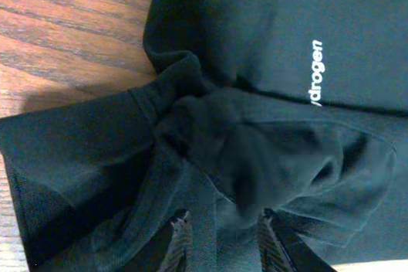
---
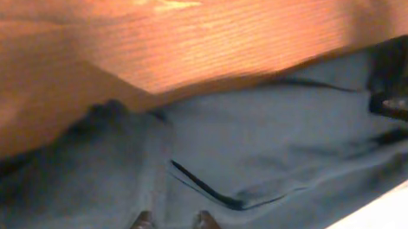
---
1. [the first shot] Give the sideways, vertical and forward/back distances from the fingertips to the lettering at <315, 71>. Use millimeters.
69 mm right, 31 mm up and 121 mm forward
